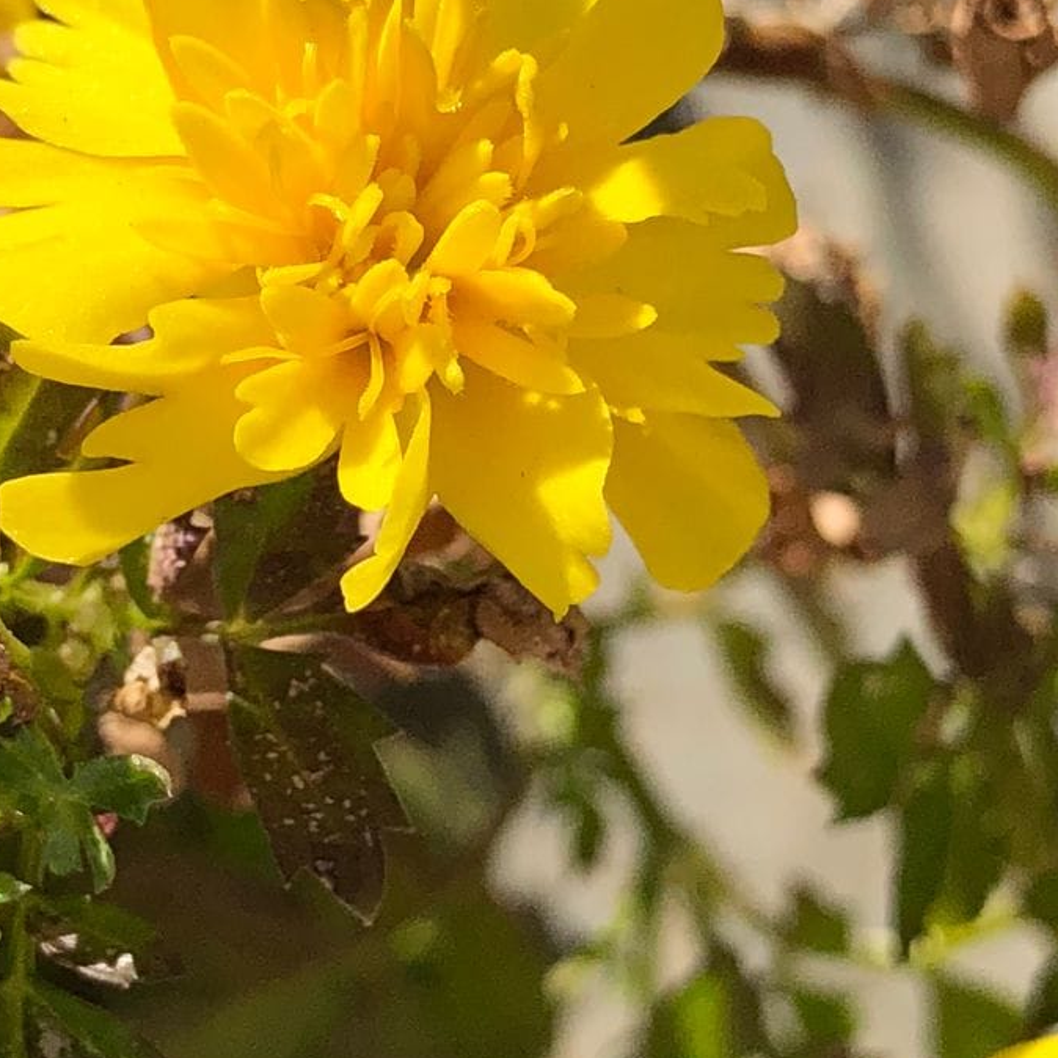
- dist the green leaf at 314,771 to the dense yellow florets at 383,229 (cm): 3.2
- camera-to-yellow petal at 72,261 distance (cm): 11.9
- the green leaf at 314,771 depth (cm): 13.3
